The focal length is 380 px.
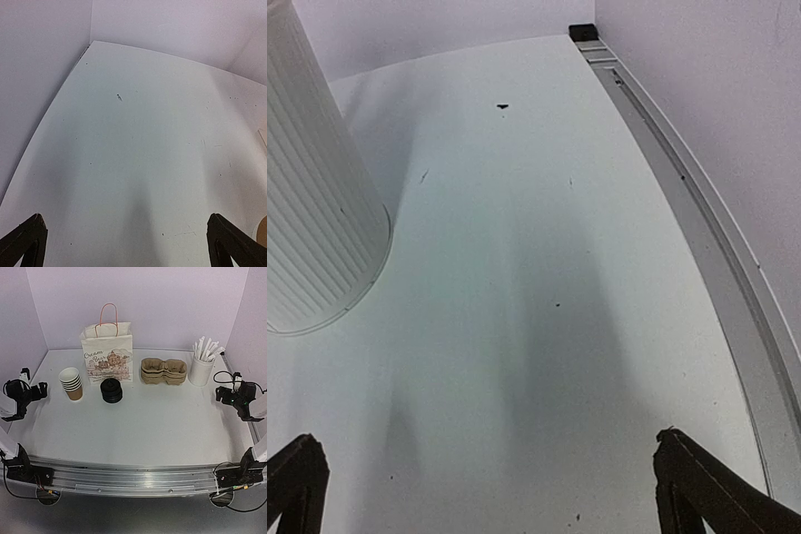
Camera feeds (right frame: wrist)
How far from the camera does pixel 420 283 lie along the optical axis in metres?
0.18

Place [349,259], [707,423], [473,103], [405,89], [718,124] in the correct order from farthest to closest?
[405,89], [473,103], [718,124], [349,259], [707,423]

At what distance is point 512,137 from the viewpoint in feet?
0.80

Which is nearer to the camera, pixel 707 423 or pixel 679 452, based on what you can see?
pixel 679 452

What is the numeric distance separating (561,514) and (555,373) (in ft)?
0.19

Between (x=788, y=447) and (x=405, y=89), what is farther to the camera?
(x=405, y=89)

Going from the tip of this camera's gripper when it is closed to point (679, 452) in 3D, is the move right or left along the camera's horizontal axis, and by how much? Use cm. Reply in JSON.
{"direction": "right", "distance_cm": 4.9}

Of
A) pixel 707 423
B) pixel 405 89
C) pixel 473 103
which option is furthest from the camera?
pixel 405 89

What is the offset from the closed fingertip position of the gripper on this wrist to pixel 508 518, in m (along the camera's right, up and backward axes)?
(0.004, -0.040, -0.026)

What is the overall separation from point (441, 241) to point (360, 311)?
5.5 cm

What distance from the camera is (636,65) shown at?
0.996 ft

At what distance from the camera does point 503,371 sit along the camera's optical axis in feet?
0.50

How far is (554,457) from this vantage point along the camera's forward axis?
13.2 centimetres

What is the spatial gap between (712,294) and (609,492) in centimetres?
11.5

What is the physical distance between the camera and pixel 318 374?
15.3 cm

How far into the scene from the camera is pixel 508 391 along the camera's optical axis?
0.487 ft

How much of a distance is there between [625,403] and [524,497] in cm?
5.3

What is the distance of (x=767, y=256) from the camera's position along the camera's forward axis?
0.19 m

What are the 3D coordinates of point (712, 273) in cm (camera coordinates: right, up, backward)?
(9.9, -0.3, -19.7)

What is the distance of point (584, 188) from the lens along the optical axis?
211mm

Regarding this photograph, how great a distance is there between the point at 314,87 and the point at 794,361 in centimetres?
25.3

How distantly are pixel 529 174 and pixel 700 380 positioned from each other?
0.475 feet

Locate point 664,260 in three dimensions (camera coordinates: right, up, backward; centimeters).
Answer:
(6.4, 0.3, -18.0)

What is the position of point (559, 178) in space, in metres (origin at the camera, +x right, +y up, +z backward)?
(0.015, 0.051, -0.217)

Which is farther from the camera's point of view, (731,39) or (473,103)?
(473,103)

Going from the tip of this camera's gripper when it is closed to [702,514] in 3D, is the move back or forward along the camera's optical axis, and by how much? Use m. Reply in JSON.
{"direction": "back", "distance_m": 0.022}

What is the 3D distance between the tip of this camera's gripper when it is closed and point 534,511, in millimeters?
48
